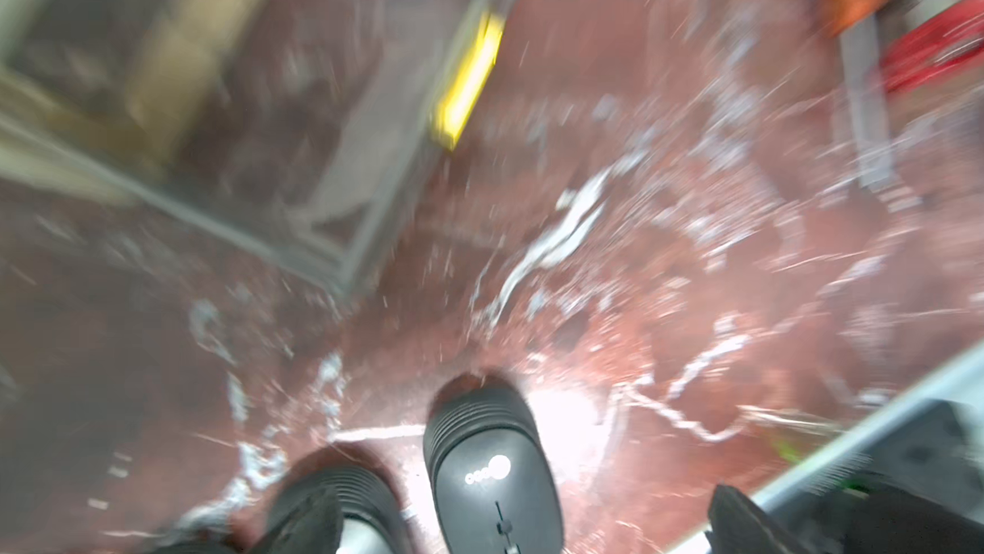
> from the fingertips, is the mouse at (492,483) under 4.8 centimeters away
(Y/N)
N
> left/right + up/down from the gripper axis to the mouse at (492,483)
left by 1.5 centimeters and down by 7.3 centimeters
